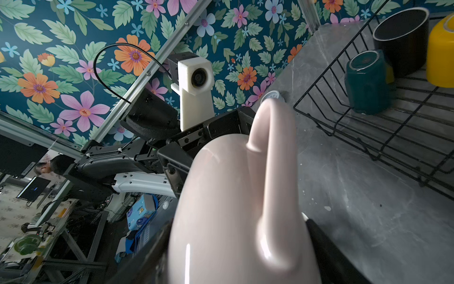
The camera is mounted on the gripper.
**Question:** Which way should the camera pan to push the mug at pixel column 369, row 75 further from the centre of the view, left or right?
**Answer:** left

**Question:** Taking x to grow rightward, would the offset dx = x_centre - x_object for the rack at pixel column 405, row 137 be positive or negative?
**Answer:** negative

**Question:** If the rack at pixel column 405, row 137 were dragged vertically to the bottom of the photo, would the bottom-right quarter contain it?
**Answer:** yes

